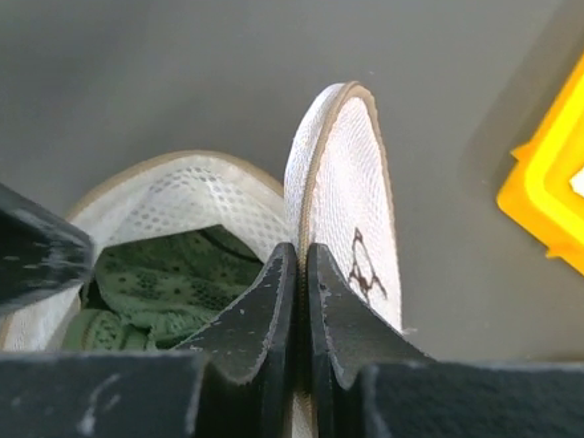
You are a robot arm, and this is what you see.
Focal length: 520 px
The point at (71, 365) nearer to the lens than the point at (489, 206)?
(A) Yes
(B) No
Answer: (A) Yes
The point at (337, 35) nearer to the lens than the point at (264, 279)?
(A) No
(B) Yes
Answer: (A) No
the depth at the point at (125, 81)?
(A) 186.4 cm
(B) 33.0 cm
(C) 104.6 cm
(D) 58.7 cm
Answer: (B) 33.0 cm
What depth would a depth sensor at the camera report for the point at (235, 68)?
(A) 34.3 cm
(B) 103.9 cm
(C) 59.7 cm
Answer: (A) 34.3 cm
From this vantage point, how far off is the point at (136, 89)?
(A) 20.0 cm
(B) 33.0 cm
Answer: (B) 33.0 cm
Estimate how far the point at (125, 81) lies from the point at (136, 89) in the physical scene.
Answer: 0.8 cm
